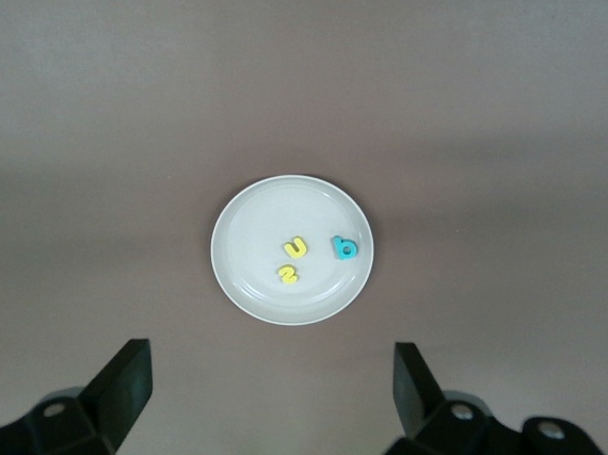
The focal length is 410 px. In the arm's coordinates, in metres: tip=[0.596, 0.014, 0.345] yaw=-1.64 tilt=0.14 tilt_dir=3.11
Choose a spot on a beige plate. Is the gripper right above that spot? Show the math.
Beige plate: pixel (249, 275)
Where the gripper would land: (289, 179)
Error right in the picture ≈ -0.055 m
Error up in the picture ≈ -0.128 m
Picture right, in the arm's axes = (cos(yaw), sin(yaw)) = (cos(-1.64), sin(-1.64)) = (-0.069, -0.998)
Picture up, in the arm's axes = (-sin(yaw), cos(yaw)) = (0.998, -0.069)
Move = error right × picture right + error up × picture up = -0.055 × (-0.069, -0.998) + (-0.128) × (0.998, -0.069) = (-0.124, 0.064) m
Goal = tip + move = (0.596, 0.014) + (-0.124, 0.064) = (0.472, 0.078) m
Length of the move = √((-0.124)² + 0.064²) = 0.140 m
Lined up (within 0.02 m)? 0.140 ≥ 0.02, so no
